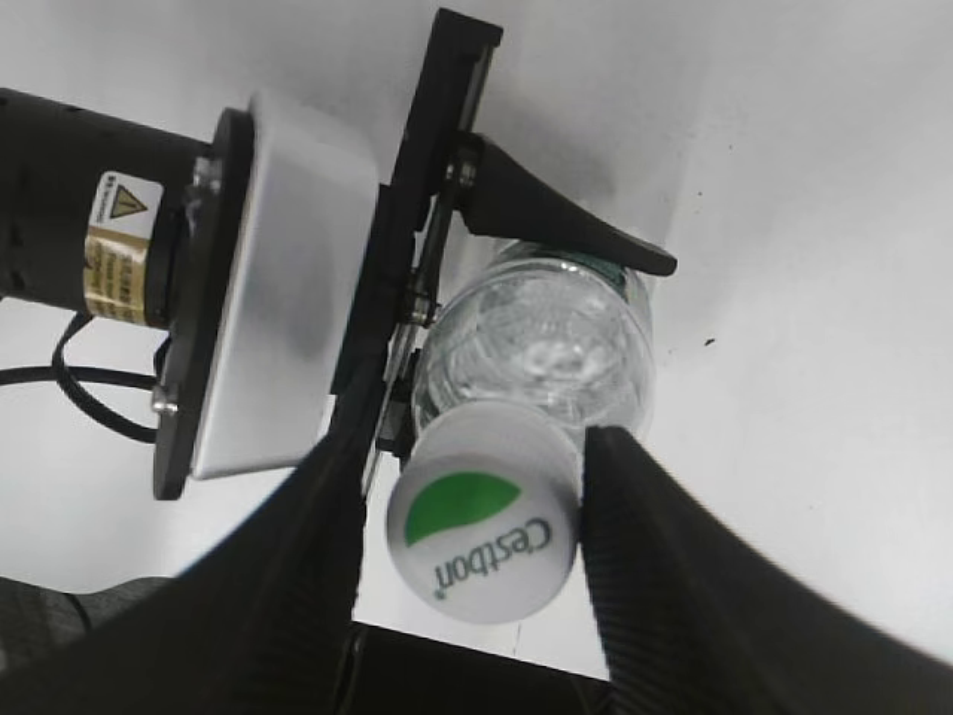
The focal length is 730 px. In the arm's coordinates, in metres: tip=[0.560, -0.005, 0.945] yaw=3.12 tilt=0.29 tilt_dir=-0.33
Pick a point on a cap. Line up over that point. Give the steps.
Cap: pixel (480, 534)
Spot straight below the gripper: (473, 482)
Error right in the picture ≈ 0.004 m
Error up in the picture ≈ -0.001 m
Picture right, in the arm's axes = (cos(yaw), sin(yaw)) = (cos(3.12), sin(3.12)) = (-1.000, 0.022)
Picture up, in the arm's axes = (-sin(yaw), cos(yaw)) = (-0.022, -1.000)
Move = error right * picture right + error up * picture up = 0.004 * (-1.000, 0.022) + (-0.001) * (-0.022, -1.000) = (-0.004, 0.001) m
Goal = tip + move = (0.560, -0.005) + (-0.004, 0.001) = (0.556, -0.004) m
Length of the move = sqrt((-0.004)^2 + 0.001^2) = 0.004 m
Already lined up (within 0.02 m)? 0.004 < 0.02, so yes
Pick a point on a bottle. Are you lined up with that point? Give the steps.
Bottle: pixel (551, 335)
Spot straight below the gripper: (473, 482)
Error right in the picture ≈ 0.004 m
Error up in the picture ≈ 0.006 m
Picture right, in the arm's axes = (cos(yaw), sin(yaw)) = (cos(3.12), sin(3.12)) = (-1.000, 0.022)
Picture up, in the arm's axes = (-sin(yaw), cos(yaw)) = (-0.022, -1.000)
Move = error right * picture right + error up * picture up = 0.004 * (-1.000, 0.022) + 0.006 * (-0.022, -1.000) = (-0.004, -0.006) m
Goal = tip + move = (0.560, -0.005) + (-0.004, -0.006) = (0.556, -0.011) m
Length of the move = sqrt((-0.004)^2 + (-0.006)^2) = 0.007 m
Lined up (within 0.02 m)? 0.007 < 0.02, so yes
